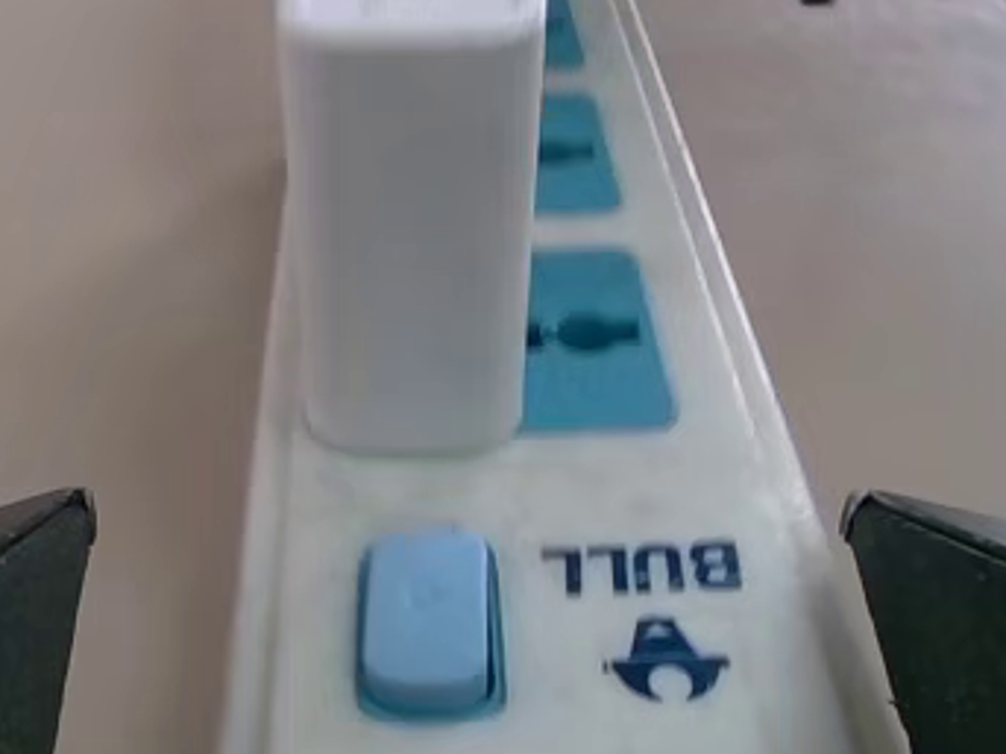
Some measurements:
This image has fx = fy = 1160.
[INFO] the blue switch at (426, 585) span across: 0.5 inches.
